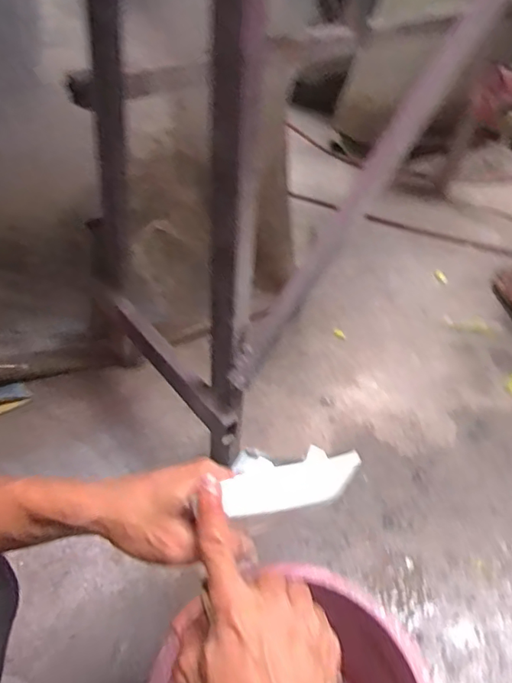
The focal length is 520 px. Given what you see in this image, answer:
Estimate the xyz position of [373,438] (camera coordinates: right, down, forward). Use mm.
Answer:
(225, 185, 1001)

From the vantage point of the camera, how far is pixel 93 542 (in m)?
0.810

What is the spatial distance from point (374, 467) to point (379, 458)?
2.5 centimetres

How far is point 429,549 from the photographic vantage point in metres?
0.846

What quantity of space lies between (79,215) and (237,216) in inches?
16.64

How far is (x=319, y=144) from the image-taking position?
189.9 centimetres

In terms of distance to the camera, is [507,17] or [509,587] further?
[507,17]

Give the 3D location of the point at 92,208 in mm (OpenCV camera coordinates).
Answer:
(-281, -229, 897)

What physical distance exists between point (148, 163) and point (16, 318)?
42.9 centimetres

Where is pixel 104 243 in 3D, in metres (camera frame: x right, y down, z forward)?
(-0.274, -0.177, 0.943)

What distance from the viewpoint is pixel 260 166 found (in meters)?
0.989

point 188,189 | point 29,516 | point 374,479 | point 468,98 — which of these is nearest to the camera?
point 29,516

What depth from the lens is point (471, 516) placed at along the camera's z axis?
0.883 metres

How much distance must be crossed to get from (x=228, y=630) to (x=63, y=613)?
56.9 cm

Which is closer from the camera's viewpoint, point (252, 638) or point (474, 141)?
point (252, 638)

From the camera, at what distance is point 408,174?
1.856 meters

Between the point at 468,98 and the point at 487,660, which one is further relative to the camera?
the point at 468,98

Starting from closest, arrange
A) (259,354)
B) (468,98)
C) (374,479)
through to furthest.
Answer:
(259,354)
(374,479)
(468,98)

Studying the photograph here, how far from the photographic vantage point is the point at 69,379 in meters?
1.042

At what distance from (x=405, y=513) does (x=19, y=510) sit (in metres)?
0.693

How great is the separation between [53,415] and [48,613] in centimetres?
35.8

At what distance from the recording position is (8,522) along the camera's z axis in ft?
1.187

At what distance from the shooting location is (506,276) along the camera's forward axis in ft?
4.845
